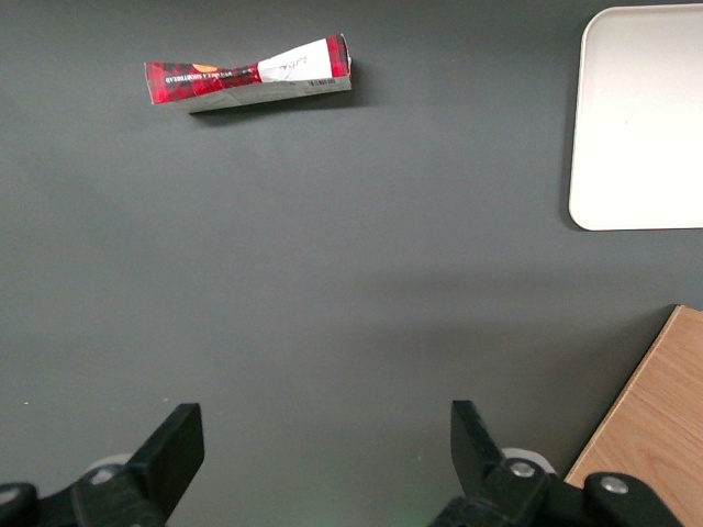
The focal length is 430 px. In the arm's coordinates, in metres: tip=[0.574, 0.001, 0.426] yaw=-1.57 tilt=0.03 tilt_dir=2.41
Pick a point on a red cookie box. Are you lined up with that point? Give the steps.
Red cookie box: pixel (247, 76)
Going straight down, the gripper lands at: (350, 249)
Error right in the picture ≈ -0.101 m
Error up in the picture ≈ 0.196 m
Picture right, in the arm's axes = (cos(yaw), sin(yaw)) = (cos(-1.57), sin(-1.57)) = (0.001, -1.000)
Picture up, in the arm's axes = (-sin(yaw), cos(yaw)) = (1.000, 0.001)
Move = error right × picture right + error up × picture up = -0.101 × (0.001, -1.000) + 0.196 × (1.000, 0.001) = (0.196, 0.101) m
New position = tip + move = (0.574, 0.001) + (0.196, 0.101) = (0.770, 0.102) m
Distance to move = √(0.196² + 0.101²) = 0.220 m
Lined up (within 0.02 m)? 0.220 ≥ 0.02, so no
